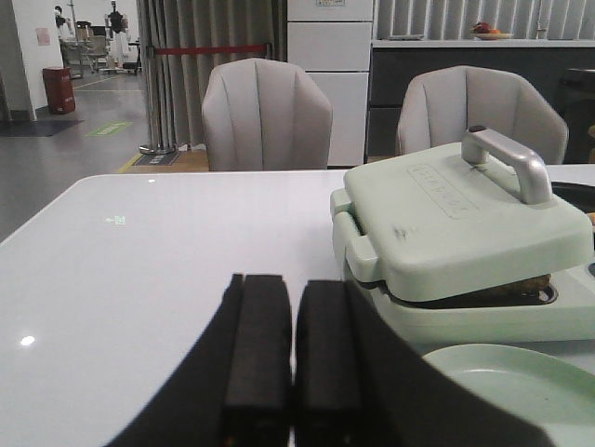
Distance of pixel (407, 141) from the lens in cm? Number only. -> 130.0
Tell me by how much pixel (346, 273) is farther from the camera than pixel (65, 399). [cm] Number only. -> 11.3
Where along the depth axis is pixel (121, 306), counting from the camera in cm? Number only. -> 46.6
